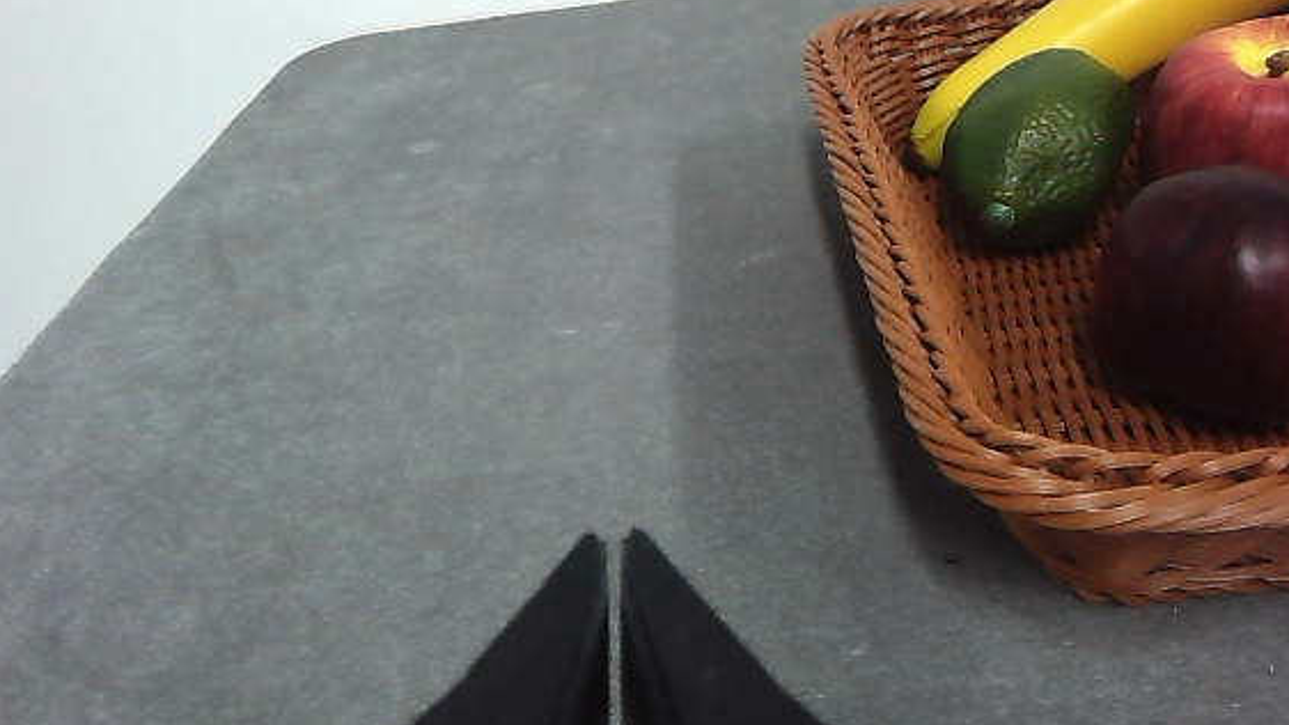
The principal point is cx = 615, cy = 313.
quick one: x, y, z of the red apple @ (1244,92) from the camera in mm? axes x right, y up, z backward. (178, 63, -297)
